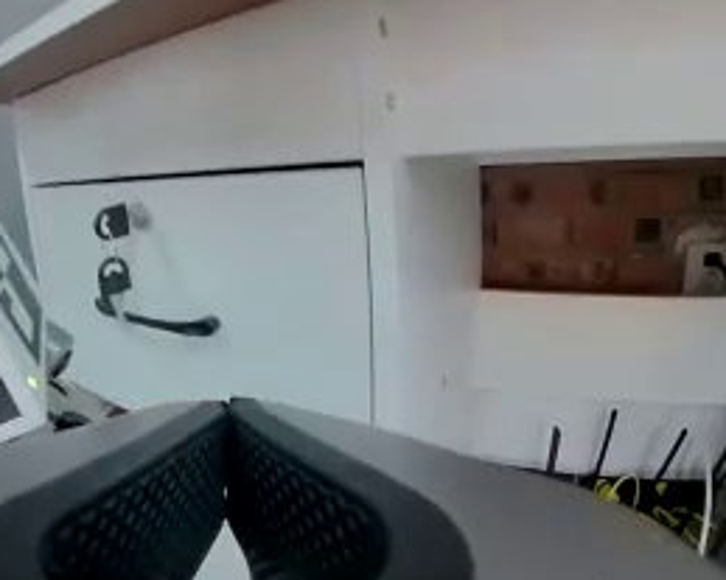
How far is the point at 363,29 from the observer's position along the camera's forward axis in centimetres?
16.4

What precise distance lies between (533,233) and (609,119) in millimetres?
567

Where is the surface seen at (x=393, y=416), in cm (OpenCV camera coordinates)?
(1.7, 6.6, 23.2)

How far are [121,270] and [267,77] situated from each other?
0.503 feet

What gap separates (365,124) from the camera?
0.181m

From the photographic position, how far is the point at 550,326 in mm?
614

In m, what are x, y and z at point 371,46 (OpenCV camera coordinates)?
(0.008, -0.104, 0.166)

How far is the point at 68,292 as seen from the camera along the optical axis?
0.308 metres

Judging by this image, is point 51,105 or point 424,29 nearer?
point 424,29

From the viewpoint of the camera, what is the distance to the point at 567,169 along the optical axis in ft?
2.121

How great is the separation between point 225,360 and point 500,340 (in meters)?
0.475

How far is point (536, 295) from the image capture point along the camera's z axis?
1.990ft

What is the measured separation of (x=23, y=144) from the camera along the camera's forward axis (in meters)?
0.271

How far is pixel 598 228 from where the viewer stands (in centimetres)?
66.6

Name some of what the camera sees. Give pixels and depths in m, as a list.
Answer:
- shut-looking drawer (248, 267): 0.229 m

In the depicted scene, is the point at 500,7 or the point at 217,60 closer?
the point at 500,7

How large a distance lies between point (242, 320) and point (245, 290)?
20 mm
